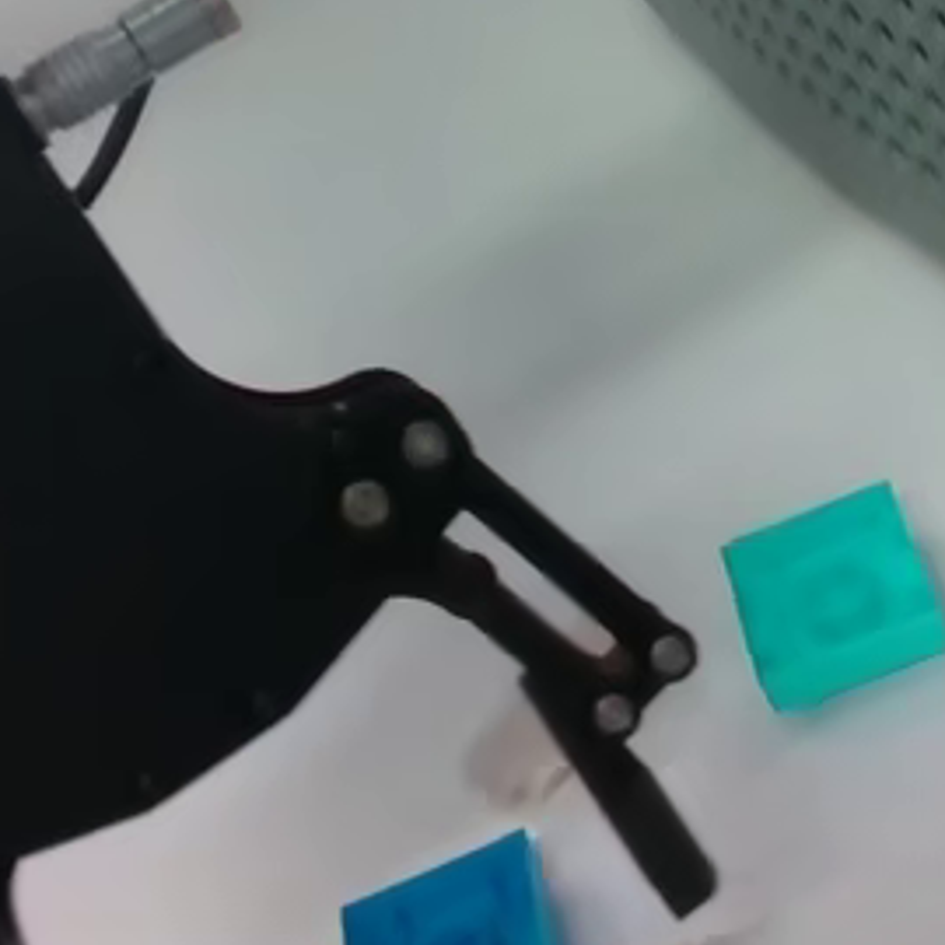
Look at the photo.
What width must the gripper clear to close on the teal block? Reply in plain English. Around 0.033 m, I'd say.
